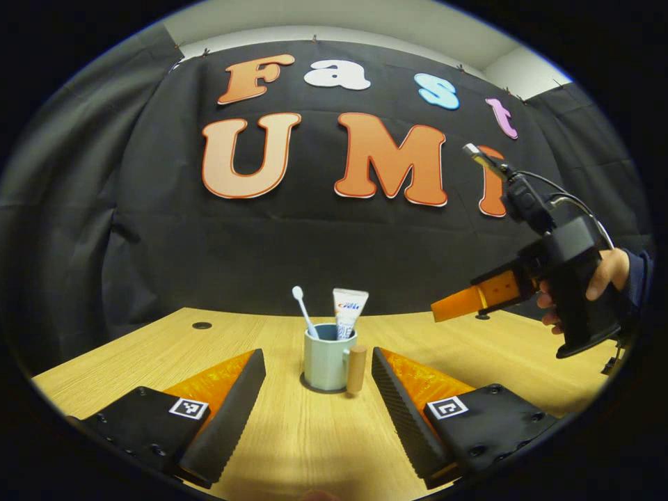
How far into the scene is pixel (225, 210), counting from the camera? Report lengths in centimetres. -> 61.1 cm
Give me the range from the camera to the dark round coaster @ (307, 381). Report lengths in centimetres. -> 31.0 cm
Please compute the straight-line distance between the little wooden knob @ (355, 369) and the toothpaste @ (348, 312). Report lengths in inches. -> 3.7 in
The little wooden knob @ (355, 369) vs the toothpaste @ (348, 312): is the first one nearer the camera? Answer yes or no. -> yes
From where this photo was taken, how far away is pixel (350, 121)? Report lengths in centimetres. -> 61.9 cm
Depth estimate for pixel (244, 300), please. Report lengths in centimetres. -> 66.3 cm
